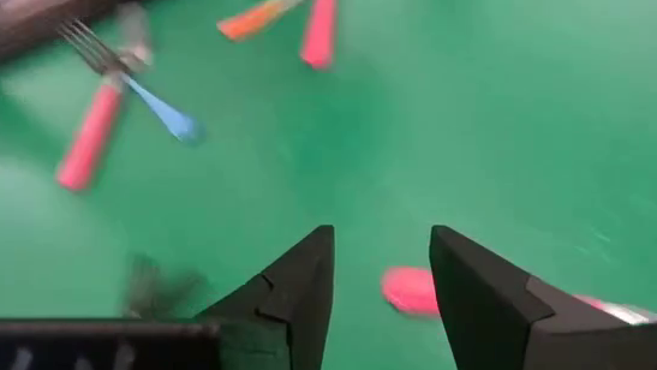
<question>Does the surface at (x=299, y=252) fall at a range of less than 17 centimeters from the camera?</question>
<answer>Yes.</answer>
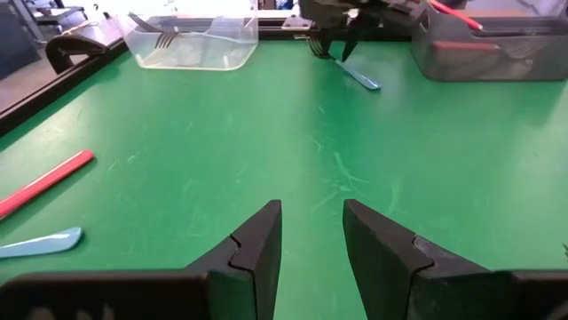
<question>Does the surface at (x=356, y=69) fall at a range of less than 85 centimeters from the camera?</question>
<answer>Yes.</answer>
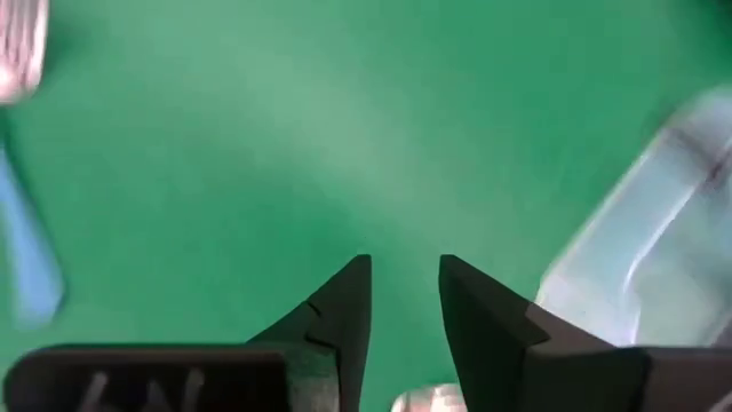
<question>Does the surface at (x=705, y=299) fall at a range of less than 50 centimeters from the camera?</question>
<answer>Yes.</answer>
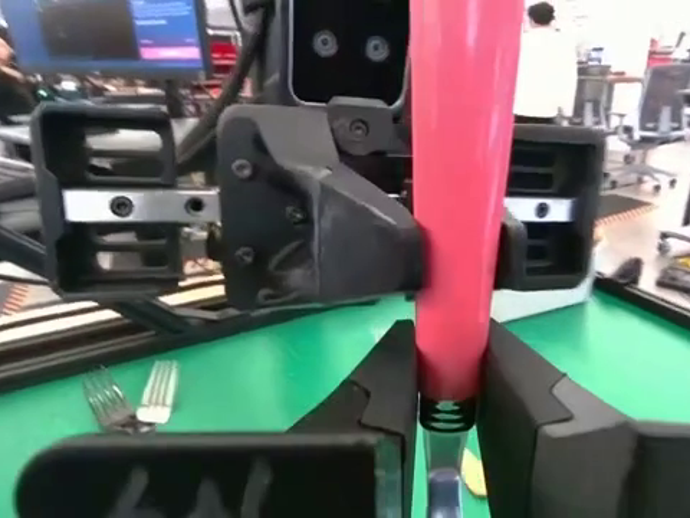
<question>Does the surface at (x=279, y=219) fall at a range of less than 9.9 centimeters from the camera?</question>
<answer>No.</answer>
